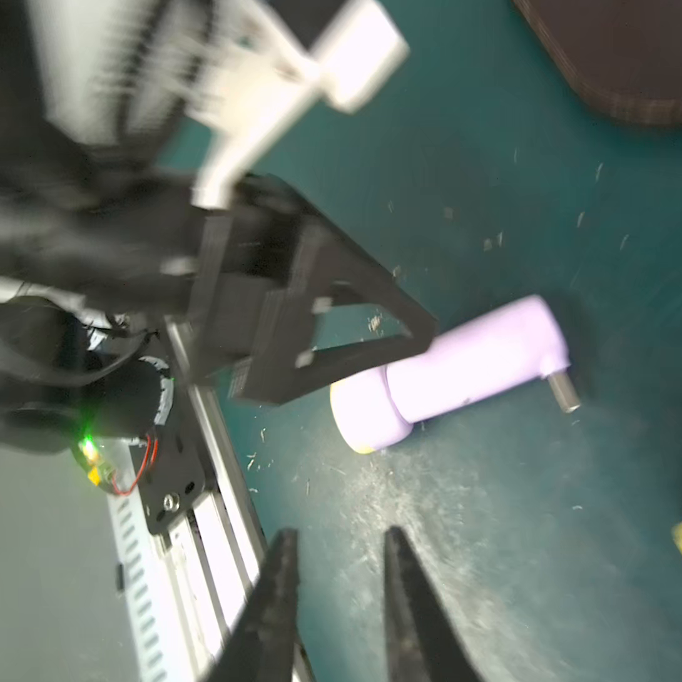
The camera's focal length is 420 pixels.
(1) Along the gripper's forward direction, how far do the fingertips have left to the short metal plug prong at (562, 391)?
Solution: Approx. 0.115 m.
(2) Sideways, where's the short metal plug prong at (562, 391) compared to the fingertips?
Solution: My estimate is 0.116 m right.
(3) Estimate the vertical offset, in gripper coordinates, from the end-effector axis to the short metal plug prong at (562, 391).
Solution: Move the gripper 0.042 m down.
